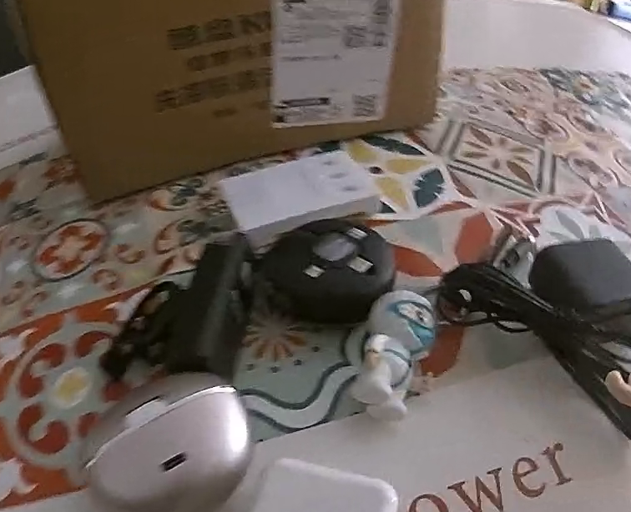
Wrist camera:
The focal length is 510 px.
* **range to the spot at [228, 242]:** 22.3 cm.
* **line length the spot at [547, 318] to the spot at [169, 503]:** 15.9 cm.
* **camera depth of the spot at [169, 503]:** 14.2 cm.
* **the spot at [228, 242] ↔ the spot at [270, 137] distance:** 10.9 cm.
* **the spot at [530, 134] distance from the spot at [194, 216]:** 24.8 cm.
